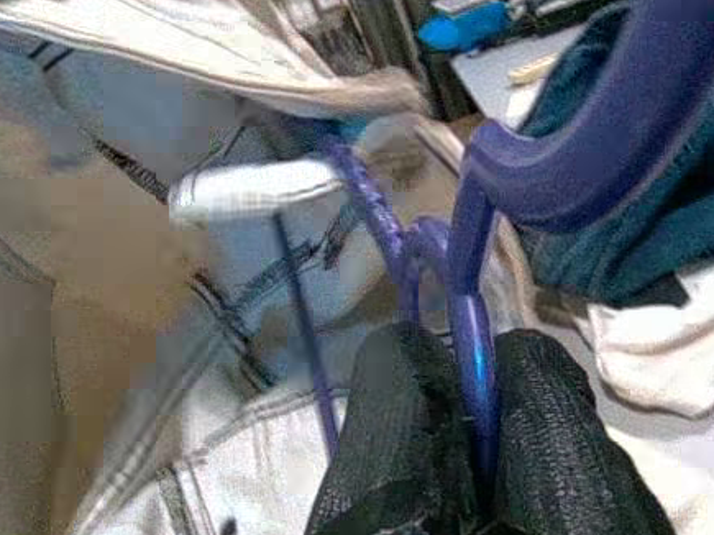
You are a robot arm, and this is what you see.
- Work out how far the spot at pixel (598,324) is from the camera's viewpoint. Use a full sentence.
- Relative to the camera, the spot at pixel (598,324) sits at a depth of 11.6 inches.
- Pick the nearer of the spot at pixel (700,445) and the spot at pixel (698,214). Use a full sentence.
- Of the spot at pixel (700,445) and the spot at pixel (698,214), nearest the camera position is the spot at pixel (700,445).
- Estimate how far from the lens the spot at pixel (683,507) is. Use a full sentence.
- The estimated depth of the spot at pixel (683,507) from the camera is 8.8 inches.
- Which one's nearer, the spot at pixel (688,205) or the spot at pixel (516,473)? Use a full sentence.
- Weighing the spot at pixel (688,205) against the spot at pixel (516,473) for camera distance, the nearer is the spot at pixel (516,473).
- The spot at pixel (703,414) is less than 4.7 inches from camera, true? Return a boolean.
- False
